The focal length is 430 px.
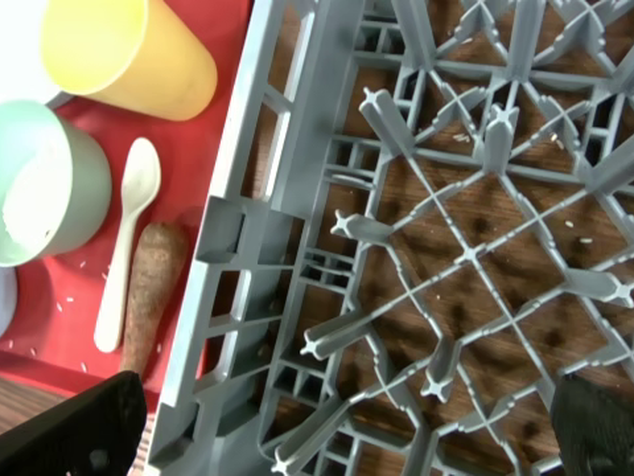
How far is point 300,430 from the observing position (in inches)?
8.06

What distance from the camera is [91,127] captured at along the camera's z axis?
351mm

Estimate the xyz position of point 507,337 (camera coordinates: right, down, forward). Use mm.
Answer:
(107, 56, 231)

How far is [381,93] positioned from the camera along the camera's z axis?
0.173 m

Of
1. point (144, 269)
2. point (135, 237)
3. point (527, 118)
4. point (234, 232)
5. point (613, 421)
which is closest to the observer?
point (613, 421)

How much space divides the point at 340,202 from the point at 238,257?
0.087 m

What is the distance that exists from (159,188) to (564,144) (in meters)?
0.265

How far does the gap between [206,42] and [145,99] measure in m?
0.079

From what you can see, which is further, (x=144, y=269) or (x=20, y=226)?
(x=20, y=226)

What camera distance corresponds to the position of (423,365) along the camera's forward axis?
24.4 cm

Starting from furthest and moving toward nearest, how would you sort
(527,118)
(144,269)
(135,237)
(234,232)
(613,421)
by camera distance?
(135,237) > (144,269) > (527,118) > (234,232) > (613,421)

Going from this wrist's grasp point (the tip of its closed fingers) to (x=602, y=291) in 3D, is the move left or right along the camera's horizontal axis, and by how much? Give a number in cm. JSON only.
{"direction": "right", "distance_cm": 9.6}

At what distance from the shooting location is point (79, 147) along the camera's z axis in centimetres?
30.7

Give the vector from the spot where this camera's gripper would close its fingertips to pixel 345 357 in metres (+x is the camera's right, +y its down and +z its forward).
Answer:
(0.011, 0.039, 0.170)

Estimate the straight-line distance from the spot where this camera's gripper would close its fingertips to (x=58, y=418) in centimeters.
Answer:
5.4

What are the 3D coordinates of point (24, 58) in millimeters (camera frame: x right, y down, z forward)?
(-249, -153, 382)

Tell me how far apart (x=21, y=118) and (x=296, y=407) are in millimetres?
292

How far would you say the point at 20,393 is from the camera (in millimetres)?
368

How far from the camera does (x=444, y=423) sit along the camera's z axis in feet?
0.791

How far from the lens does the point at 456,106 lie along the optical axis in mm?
229

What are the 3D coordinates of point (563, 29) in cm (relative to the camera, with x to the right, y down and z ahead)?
(13.6, -11.5, 22.5)

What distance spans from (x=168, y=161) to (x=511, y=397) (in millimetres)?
274

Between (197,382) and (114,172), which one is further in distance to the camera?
(114,172)

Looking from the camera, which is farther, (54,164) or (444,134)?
(54,164)

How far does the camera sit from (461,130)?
243 millimetres

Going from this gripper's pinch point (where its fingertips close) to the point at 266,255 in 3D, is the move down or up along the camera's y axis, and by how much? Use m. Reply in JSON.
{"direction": "up", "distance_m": 0.025}
